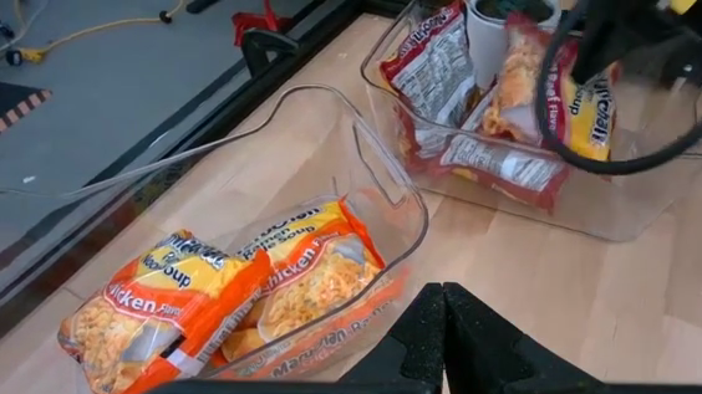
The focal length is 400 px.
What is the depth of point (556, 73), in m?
0.33
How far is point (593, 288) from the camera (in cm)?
30.8
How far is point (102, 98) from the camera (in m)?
2.09
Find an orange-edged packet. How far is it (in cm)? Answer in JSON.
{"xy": [142, 336], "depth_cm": 23.4}
